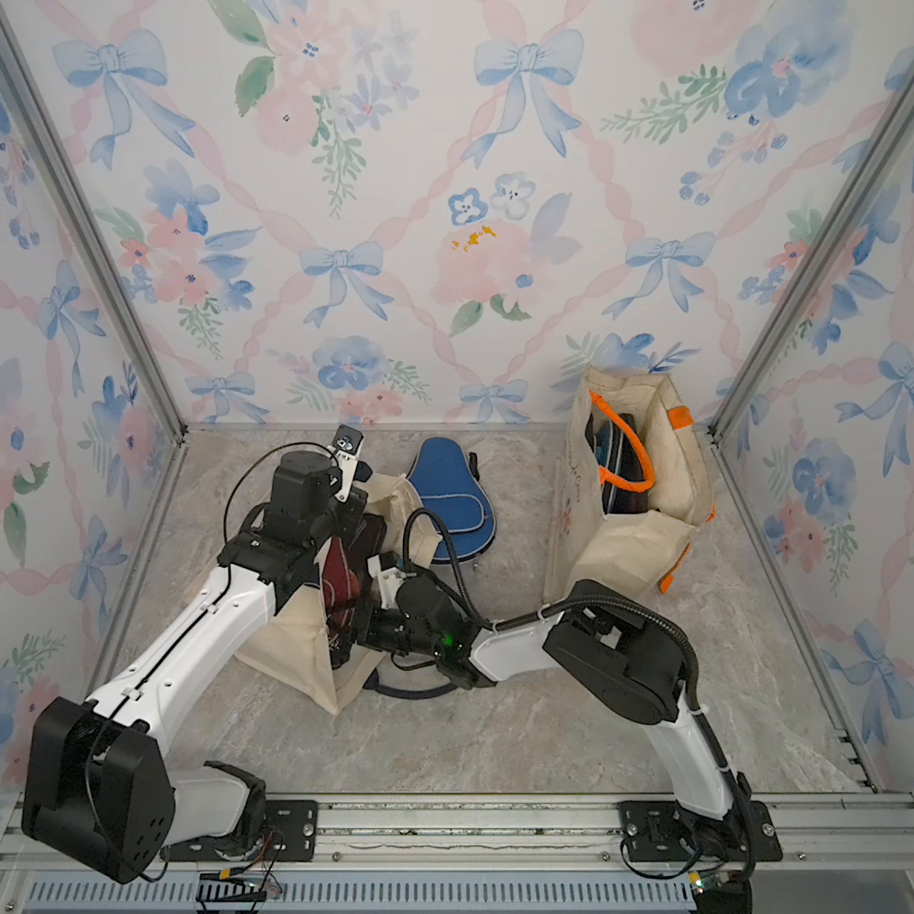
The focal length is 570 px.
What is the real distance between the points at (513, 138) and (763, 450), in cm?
76.4
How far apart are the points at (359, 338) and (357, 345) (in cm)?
1.9
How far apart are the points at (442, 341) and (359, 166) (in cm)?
34.5
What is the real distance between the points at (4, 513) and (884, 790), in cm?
129.3
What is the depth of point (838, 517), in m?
0.924
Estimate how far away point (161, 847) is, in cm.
46.5
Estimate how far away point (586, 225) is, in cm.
93.1
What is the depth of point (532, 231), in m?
0.941
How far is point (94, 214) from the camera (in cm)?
90.5
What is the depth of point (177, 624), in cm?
50.2
